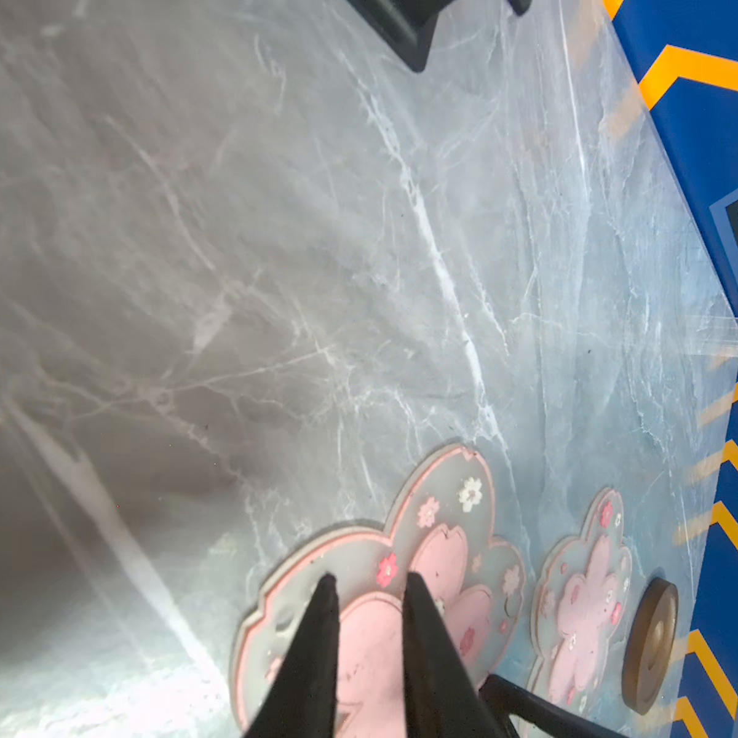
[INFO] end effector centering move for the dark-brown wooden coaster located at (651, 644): Right: 25 centimeters; down: 28 centimeters.
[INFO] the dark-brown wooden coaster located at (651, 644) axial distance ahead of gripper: 16 centimeters.
